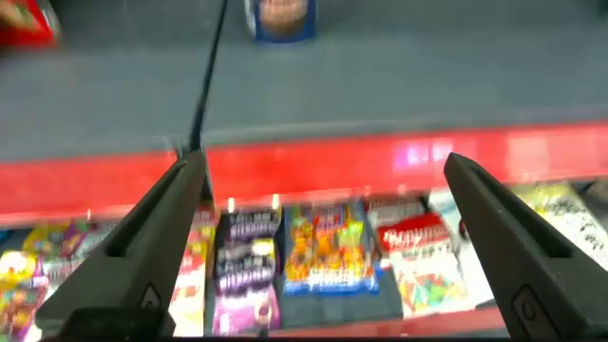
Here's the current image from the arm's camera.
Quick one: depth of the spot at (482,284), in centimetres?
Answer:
About 52.5 cm.
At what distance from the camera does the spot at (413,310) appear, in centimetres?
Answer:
About 50.3 cm.
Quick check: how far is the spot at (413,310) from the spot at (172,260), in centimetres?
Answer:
About 50.4 cm.
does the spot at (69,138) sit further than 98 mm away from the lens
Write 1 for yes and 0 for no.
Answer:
1
